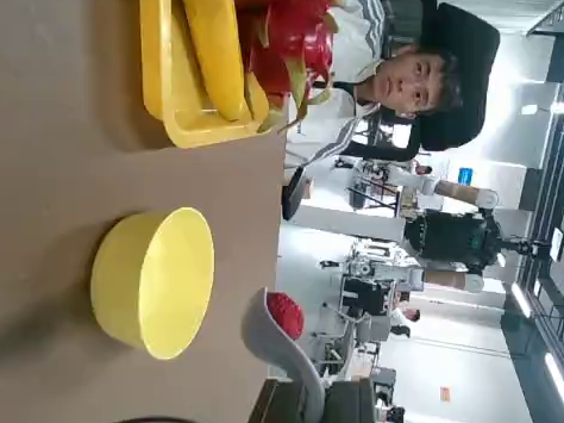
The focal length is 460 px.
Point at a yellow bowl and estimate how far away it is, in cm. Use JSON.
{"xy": [152, 280], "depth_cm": 38.6}
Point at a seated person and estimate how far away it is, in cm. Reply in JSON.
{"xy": [406, 75], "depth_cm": 117.4}
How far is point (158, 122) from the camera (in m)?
0.377
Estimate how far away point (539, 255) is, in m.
2.211
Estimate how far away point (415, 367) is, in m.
6.577
